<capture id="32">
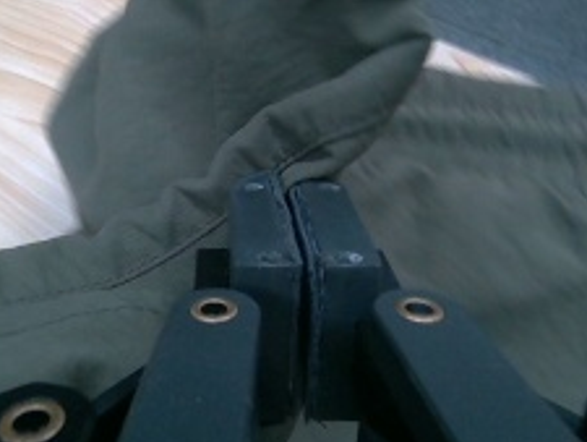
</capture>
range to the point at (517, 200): 22.8 cm
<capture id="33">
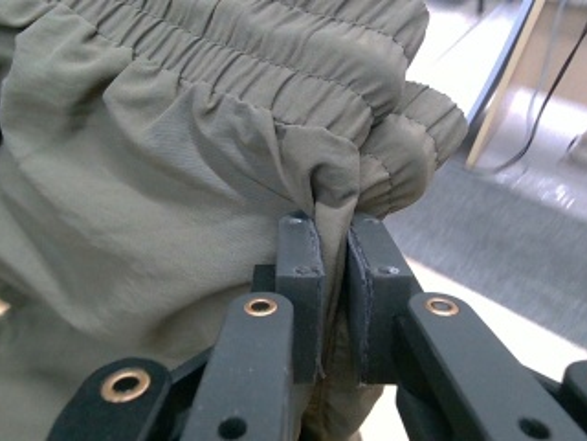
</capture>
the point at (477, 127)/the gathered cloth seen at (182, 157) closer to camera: the gathered cloth seen at (182, 157)
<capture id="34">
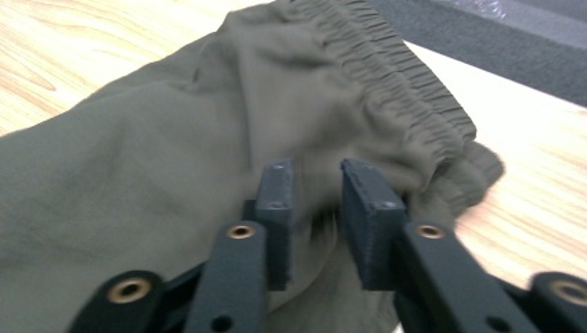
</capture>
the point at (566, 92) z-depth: 104.9 cm
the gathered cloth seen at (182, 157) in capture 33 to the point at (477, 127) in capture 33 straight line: 150.9 cm
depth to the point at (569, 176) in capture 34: 19.2 cm
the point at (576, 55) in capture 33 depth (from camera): 118.1 cm
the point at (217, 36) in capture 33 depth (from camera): 12.5 cm
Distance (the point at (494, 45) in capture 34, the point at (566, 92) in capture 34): 29.6 cm
